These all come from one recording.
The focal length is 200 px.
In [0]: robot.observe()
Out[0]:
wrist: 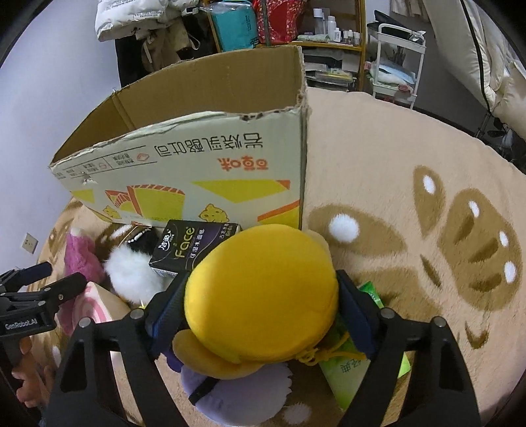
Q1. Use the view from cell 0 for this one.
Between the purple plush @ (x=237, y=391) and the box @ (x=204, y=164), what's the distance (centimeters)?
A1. About 12.4 cm

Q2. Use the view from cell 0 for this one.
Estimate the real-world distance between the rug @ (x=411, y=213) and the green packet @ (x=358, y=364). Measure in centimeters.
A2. About 14.5 cm

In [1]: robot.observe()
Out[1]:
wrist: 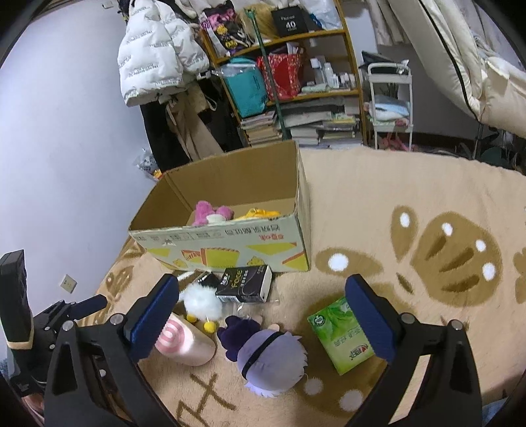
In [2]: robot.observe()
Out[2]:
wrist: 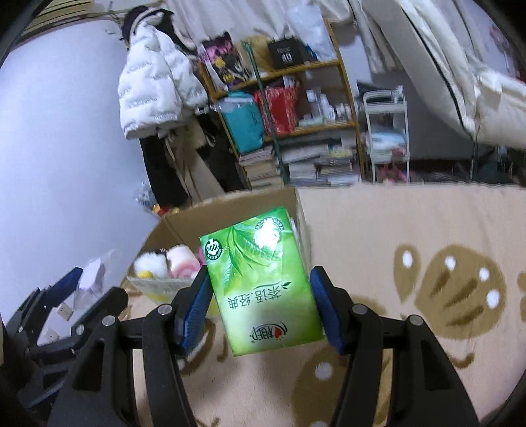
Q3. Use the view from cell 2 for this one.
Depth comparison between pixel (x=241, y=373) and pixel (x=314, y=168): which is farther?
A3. Pixel (x=314, y=168)

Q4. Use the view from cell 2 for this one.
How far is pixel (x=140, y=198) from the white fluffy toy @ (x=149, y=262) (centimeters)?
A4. About 100.5 cm

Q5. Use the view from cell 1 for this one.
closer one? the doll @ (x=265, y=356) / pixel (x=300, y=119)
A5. The doll @ (x=265, y=356)

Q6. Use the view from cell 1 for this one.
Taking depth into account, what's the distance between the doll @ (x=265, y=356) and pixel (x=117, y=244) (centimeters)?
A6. About 124.7 cm

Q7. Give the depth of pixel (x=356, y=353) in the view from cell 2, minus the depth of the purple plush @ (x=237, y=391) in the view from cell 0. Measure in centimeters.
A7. -3.0 cm

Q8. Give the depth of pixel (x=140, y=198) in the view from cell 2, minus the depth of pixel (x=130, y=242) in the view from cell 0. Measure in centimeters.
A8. 91.1 cm

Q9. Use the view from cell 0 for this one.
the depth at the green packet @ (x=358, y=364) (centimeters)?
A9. About 8.6 cm

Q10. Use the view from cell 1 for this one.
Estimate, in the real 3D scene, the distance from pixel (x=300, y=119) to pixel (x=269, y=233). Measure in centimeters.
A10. About 96.6 cm

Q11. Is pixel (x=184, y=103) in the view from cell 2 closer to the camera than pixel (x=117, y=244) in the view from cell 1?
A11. Yes

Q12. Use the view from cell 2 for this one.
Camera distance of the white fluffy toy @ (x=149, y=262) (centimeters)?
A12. About 25.0 cm

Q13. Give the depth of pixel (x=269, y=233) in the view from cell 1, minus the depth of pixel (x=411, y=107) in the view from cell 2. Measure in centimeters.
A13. -63.2 cm

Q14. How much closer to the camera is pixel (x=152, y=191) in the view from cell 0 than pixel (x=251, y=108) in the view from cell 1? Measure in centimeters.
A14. 82.3 cm

